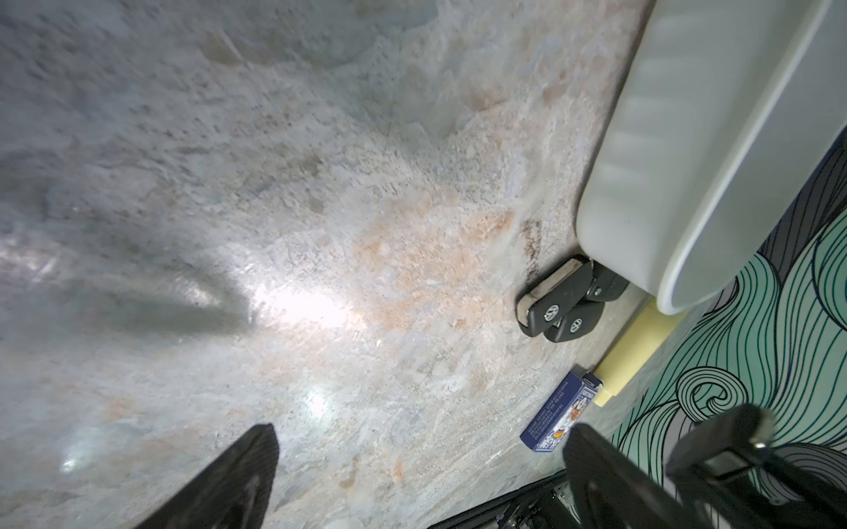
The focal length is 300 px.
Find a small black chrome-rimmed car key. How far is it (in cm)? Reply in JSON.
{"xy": [563, 289], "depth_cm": 19.7}
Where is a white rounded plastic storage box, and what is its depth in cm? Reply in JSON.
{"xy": [728, 122], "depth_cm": 11.6}
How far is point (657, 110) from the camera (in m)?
0.14
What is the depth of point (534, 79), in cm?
13.0
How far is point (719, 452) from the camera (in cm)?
16.0
